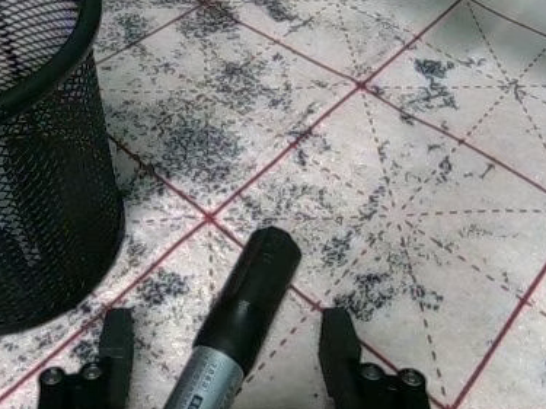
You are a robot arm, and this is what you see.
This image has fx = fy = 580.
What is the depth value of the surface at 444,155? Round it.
24 centimeters
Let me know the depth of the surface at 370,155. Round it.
24 centimeters
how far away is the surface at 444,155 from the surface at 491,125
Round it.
3 centimeters
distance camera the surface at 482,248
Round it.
22 centimeters
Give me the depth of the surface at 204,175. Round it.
22 centimeters
